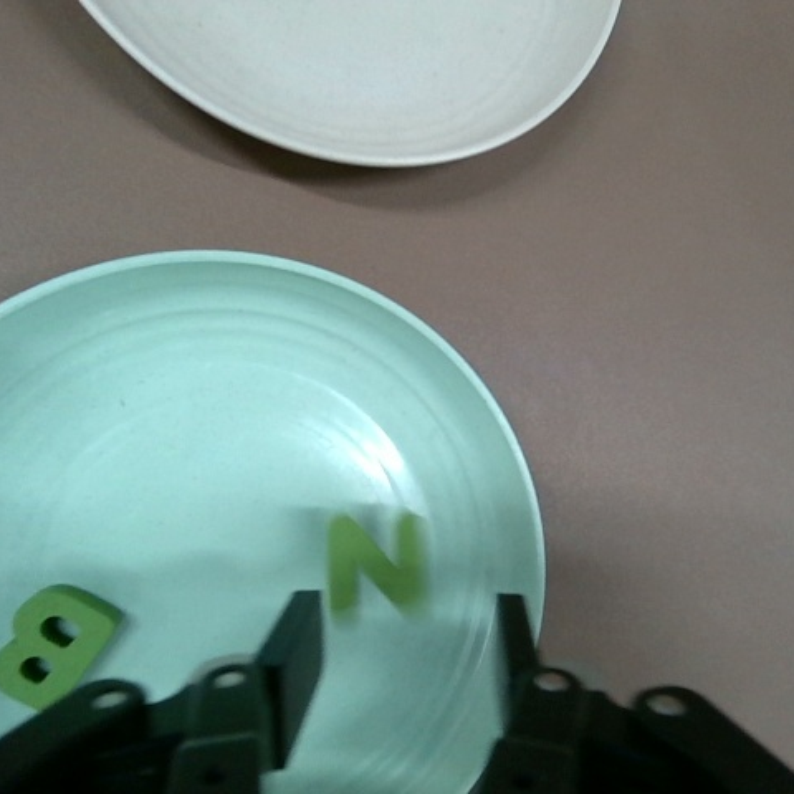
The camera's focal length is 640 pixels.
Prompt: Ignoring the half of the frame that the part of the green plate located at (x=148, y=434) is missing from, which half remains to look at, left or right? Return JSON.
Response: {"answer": "left"}

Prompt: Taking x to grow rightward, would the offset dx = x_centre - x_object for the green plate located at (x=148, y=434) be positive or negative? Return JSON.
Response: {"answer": "positive"}

